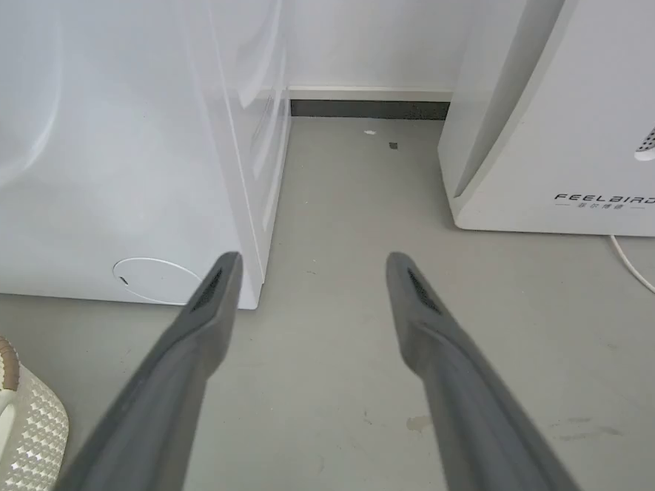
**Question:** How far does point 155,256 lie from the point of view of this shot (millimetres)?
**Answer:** About 395 mm

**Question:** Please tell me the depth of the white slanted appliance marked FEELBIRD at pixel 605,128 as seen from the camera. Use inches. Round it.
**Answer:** About 17 in

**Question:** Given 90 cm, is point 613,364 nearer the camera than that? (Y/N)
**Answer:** Y

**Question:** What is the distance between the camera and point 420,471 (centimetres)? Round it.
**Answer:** About 41 cm

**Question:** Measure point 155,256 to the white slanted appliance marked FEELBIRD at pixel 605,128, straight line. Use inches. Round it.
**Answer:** About 21 in

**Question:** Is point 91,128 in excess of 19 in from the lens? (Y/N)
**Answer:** N

